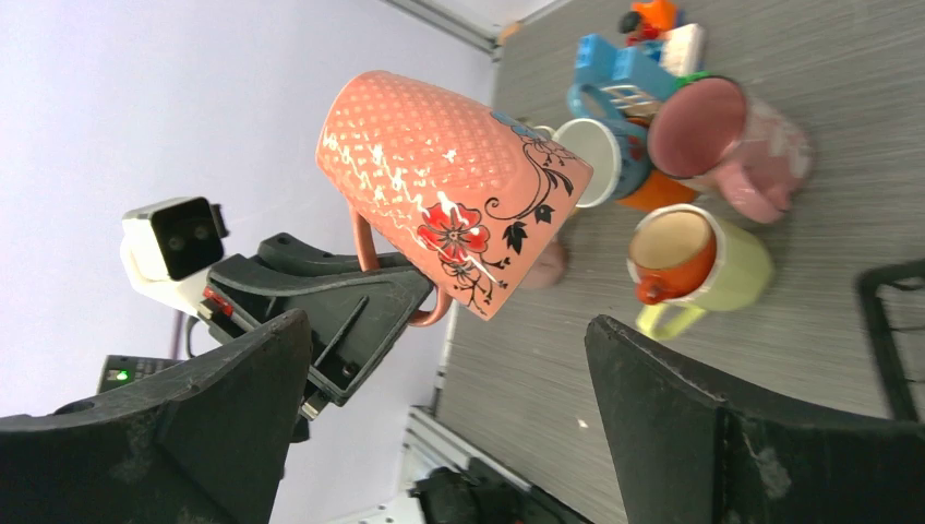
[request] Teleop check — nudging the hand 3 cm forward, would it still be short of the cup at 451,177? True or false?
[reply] true
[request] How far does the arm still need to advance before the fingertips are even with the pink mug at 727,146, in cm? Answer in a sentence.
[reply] The forward offset of the pink mug at 727,146 from the gripper's fingertips along the approach axis is 22.2 cm.
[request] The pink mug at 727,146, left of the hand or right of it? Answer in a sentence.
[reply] Relative to the end effector, the pink mug at 727,146 falls on the right.
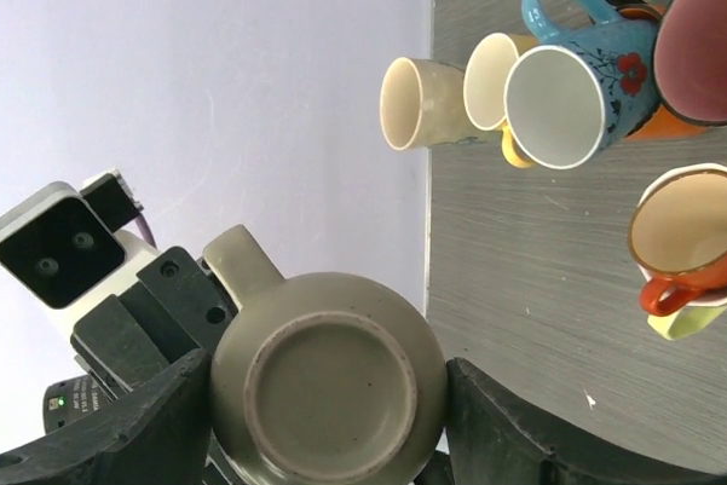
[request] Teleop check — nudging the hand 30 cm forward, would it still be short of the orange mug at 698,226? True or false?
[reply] false
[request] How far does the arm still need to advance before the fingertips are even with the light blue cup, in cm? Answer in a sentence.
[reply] The forward offset of the light blue cup from the gripper's fingertips along the approach axis is 23.3 cm.
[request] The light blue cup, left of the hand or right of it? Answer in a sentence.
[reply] Relative to the end effector, the light blue cup falls on the right.
